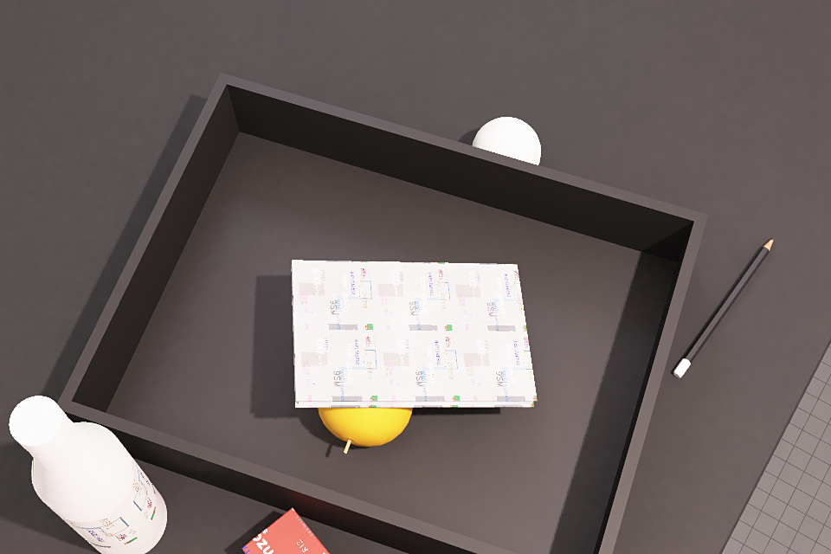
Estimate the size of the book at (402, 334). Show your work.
Actual size ≈ 17.1 cm
Edges: (293, 334), (526, 334)
Size in the image = 526 - 293 = 233 px
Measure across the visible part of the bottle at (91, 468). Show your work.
Actual size ≈ 5.9 cm
Edges: (51, 509), (119, 441)
Size in the image = √((119 - 51)² + (509 - 441)²) = 96 px
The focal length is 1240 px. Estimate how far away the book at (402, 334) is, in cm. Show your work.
Depth = focal length · actual size / size in the image = 1240 · 17.1 / 233 = 91.0 cm
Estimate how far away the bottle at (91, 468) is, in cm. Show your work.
Depth = focal length · actual size / size in the image = 1240 · 5.9 / 96 = 76.2 cm
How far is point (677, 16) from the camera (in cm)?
110.4
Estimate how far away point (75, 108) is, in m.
1.07
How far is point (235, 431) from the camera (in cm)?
94.4
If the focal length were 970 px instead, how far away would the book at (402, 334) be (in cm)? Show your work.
Depth = focal length · actual size / size in the image = 970 · 17.1 / 233 = 71.2 cm
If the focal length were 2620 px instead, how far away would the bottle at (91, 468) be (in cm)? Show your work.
Depth = focal length · actual size / size in the image = 2620 · 5.9 / 96 = 161.0 cm
